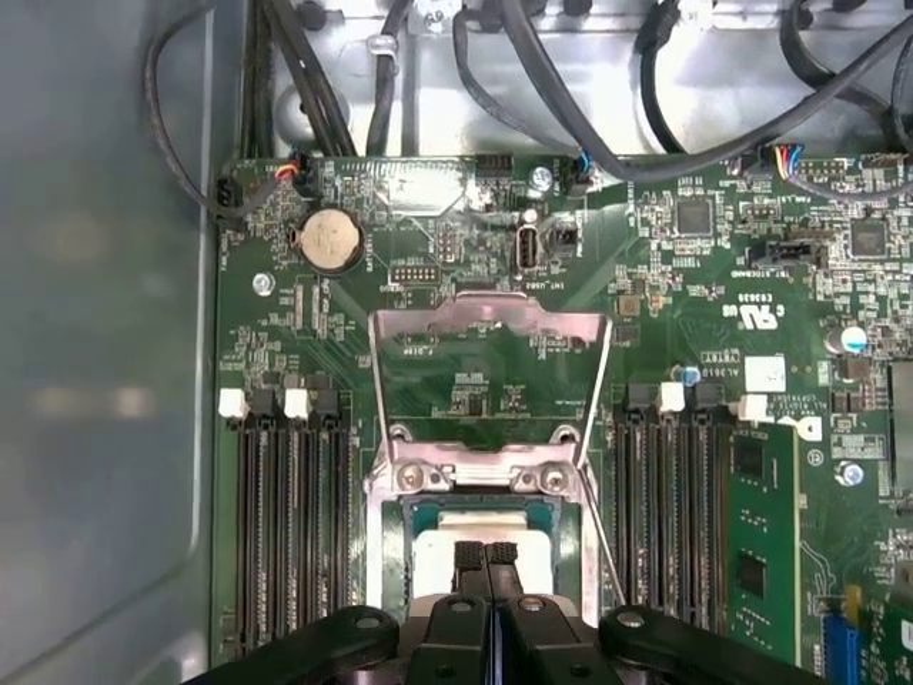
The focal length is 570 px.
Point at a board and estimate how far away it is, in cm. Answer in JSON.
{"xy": [762, 531], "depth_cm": 16.2}
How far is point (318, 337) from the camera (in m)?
0.19
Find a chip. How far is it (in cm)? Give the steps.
Position in the image: (866, 231)
Opposite edges: (868, 219), (868, 257)
Apparent size = 257 − 219 = 38 px
Actual size ≈ 1.3 cm
Distance = focal length × actual size / apparent size = 570 × 1.3 / 38 = 19.5 cm
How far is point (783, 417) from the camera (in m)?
0.19
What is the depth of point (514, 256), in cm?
19.0
